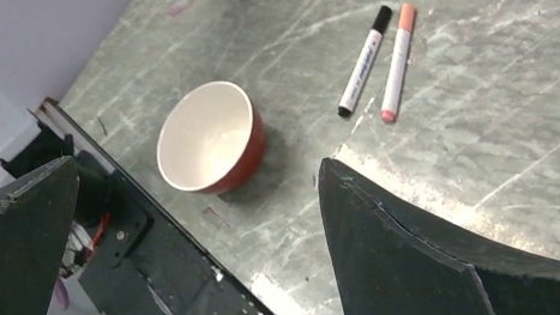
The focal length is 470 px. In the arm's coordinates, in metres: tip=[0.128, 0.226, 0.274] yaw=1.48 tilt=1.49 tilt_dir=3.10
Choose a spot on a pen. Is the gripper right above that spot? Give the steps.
Pen: pixel (348, 103)
Going straight down, the gripper lands at: (438, 313)
Offset right in the image ≈ -0.031 m
Offset up in the image ≈ 0.187 m
Image right, in the arm's axes = (cos(yaw), sin(yaw)) = (cos(1.48), sin(1.48)) = (0.091, 0.996)
Image up, in the arm's axes = (-sin(yaw), cos(yaw)) = (-0.996, 0.091)
Move = offset right × image right + offset up × image up = -0.031 × (0.091, 0.996) + 0.187 × (-0.996, 0.091) = (-0.189, -0.014) m
New position = tip + move = (0.128, 0.226) + (-0.189, -0.014) = (-0.061, 0.212) m
Distance to move = √((-0.189)² + (-0.014)²) = 0.190 m
Lined up (within 0.02 m)? 0.190 ≥ 0.02, so no
